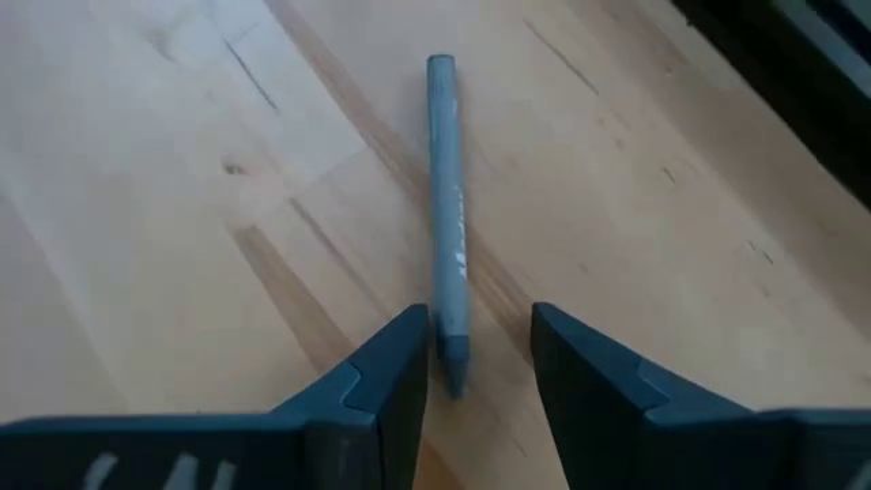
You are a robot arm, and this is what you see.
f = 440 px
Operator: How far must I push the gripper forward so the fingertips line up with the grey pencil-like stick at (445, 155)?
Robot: 0.7 inches more.
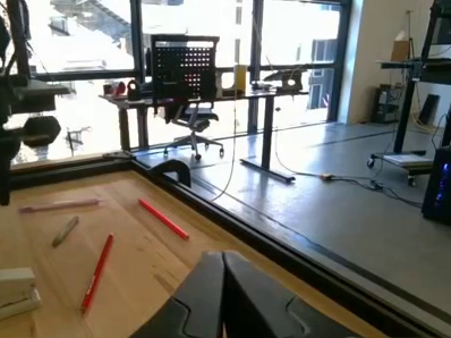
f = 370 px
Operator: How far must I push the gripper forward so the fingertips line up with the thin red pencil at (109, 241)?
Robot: 14.1 inches more.
